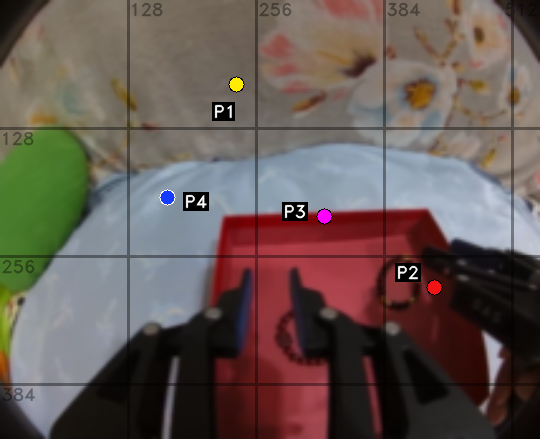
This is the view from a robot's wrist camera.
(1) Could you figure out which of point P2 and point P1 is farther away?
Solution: I'd go with point P1.
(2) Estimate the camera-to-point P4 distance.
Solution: The depth is 10.5 inches.
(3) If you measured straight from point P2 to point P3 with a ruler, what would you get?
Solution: About 6.4 inches apart.
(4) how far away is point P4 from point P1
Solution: 7.4 inches or so.
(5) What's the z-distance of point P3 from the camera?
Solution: That's 8.0 inches.
